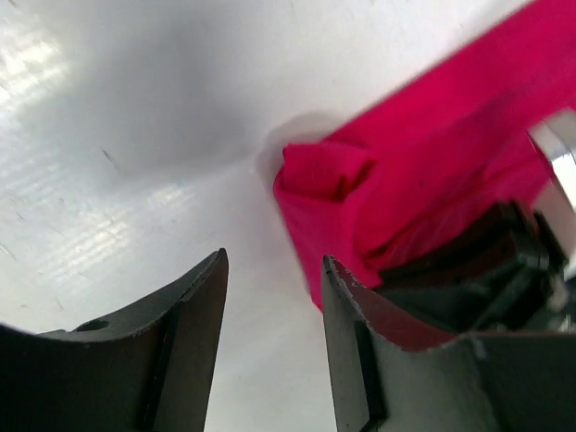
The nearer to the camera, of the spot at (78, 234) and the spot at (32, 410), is the spot at (32, 410).
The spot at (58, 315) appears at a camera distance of 191 mm.
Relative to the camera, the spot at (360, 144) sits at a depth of 228 mm.
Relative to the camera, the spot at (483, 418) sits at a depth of 33 mm.
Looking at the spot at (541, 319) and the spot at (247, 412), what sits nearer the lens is the spot at (541, 319).
